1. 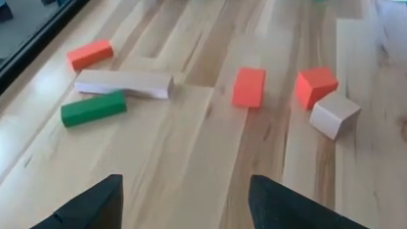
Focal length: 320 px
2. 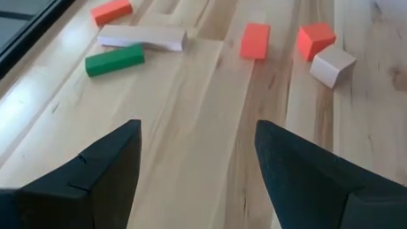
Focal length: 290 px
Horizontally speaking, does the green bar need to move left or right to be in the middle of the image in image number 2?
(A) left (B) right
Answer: B
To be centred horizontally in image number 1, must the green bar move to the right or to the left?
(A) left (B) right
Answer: B
